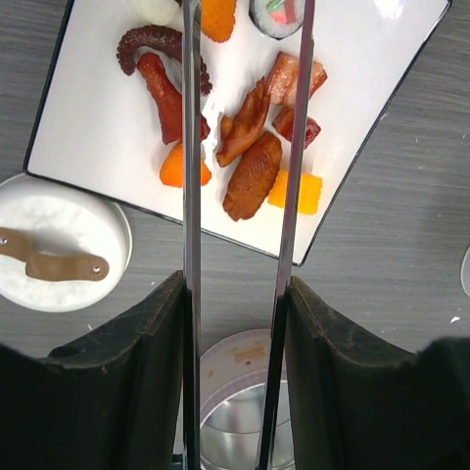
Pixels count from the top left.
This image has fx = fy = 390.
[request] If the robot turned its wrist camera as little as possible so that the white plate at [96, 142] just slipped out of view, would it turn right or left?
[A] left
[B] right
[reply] B
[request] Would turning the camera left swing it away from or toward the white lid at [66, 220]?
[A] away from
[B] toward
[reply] B
